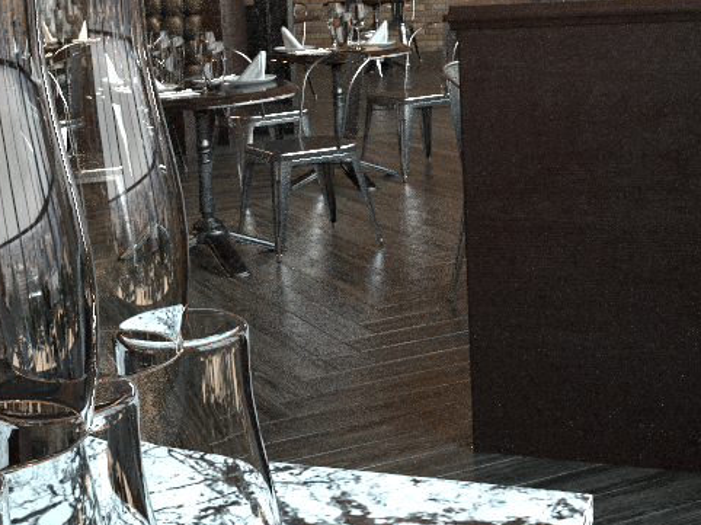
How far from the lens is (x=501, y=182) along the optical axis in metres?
3.24

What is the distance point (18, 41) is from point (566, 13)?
267 centimetres

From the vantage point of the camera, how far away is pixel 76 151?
2.02ft

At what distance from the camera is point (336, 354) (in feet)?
14.0

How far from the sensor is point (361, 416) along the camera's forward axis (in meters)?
3.71

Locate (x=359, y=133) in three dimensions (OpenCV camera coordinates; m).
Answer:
(0.07, -0.92, 9.13)

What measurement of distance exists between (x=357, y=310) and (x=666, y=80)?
194 cm

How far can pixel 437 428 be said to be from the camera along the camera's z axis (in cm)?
361

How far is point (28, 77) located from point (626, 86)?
270cm

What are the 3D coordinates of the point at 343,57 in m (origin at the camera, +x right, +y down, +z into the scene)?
(-0.03, -1.07, 6.73)

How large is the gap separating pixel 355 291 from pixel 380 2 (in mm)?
8405

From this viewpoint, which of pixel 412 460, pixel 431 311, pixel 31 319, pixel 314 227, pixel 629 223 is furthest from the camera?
pixel 314 227

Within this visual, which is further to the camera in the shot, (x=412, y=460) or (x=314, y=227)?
(x=314, y=227)

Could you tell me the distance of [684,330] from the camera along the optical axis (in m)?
3.19

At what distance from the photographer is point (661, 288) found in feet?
10.4

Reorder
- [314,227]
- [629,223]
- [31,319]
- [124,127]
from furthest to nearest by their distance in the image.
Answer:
[314,227], [629,223], [124,127], [31,319]

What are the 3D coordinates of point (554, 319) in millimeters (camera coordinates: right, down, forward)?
(504, 137, 3285)

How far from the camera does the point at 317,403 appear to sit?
12.6 feet

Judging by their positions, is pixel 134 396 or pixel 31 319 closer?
pixel 31 319

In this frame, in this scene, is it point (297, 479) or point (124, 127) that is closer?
point (124, 127)

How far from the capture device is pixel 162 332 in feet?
2.15

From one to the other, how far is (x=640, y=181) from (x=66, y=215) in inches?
107

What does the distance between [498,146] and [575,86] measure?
0.24 meters
